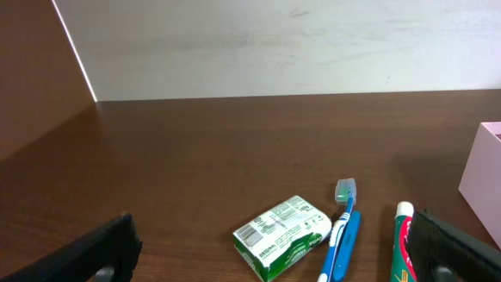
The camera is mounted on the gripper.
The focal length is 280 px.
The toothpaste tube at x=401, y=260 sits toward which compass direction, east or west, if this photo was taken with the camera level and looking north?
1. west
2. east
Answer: 2
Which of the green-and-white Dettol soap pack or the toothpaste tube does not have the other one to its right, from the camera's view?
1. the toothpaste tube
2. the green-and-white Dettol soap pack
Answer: 1
